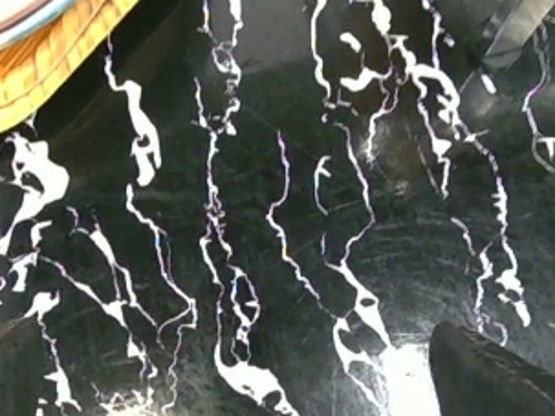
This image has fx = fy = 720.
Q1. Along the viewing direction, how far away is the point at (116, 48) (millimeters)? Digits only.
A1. 354

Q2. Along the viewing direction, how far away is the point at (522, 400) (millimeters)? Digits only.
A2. 105

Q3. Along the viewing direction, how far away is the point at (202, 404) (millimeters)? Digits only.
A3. 317

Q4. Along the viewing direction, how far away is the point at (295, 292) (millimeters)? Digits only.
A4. 329

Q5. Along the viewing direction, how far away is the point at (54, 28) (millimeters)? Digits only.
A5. 312

